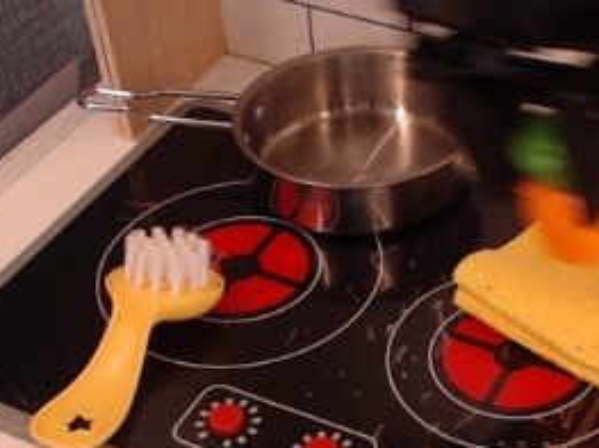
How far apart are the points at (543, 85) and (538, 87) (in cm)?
0.2
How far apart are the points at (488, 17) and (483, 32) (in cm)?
0.5
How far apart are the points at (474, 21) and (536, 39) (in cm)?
2.3
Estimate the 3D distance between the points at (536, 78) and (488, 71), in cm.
2.0
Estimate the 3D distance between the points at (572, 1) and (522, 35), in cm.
2.0
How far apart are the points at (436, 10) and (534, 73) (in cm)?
3.8
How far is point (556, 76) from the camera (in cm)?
41.9
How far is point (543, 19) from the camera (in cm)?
40.2
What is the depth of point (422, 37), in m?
0.45
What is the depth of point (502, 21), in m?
0.41
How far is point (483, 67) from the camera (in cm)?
43.3
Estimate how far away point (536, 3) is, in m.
0.40
